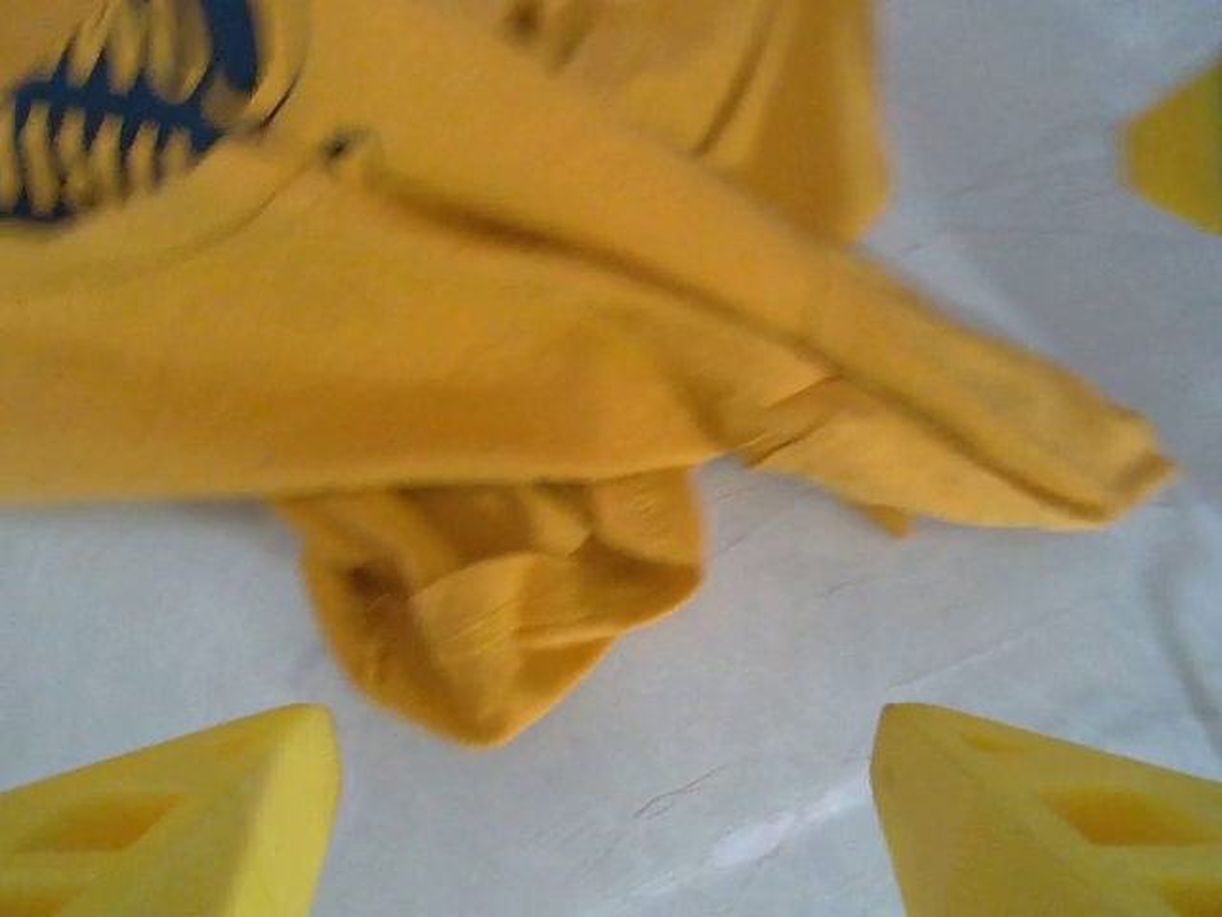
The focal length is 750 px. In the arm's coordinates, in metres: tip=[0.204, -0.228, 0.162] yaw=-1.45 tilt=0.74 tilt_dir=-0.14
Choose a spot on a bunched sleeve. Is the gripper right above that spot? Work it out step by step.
Bunched sleeve: at (497, 612)
Where the gripper would land: (510, 699)
Offset right in the picture ≈ -0.003 m
Offset up in the picture ≈ 0.023 m
Picture right, in the arm's axes = (cos(yaw), sin(yaw)) = (cos(-1.45), sin(-1.45)) = (0.121, -0.993)
Picture up, in the arm's axes = (-sin(yaw), cos(yaw)) = (0.993, 0.121)
Move = offset right × picture right + offset up × picture up = -0.003 × (0.121, -0.993) + 0.023 × (0.993, 0.121) = (0.022, 0.006) m
Goal = tip + move = (0.204, -0.228) + (0.022, 0.006) = (0.226, -0.222) m
Distance to move = √(0.022² + 0.006²) = 0.023 m
Lined up (within 0.02 m)? 0.023 ≥ 0.02, so no
